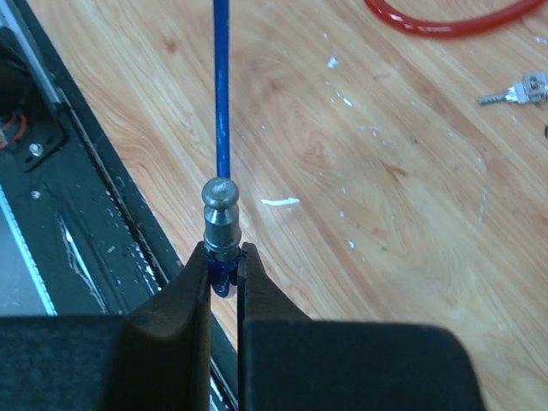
The estimated distance from the surface at (x=14, y=103) to the surface at (x=104, y=196) is 16.2 cm.
The surface at (x=282, y=104) appears at a camera distance of 34.7 cm.
The surface at (x=60, y=19) lies at a distance from the surface at (x=7, y=261) of about 29.9 cm.
From where the picture was taken, the surface at (x=391, y=91) is about 32.6 cm away.
The real-world distance between the surface at (x=282, y=104) and the surface at (x=391, y=91) is approximately 9.6 cm.
For the surface at (x=432, y=237) versus the surface at (x=7, y=261), the deeper object is the surface at (x=7, y=261).
The image puts the surface at (x=60, y=19) at a depth of 43.1 cm.
In camera coordinates, the surface at (x=104, y=196) has a depth of 38.0 cm.
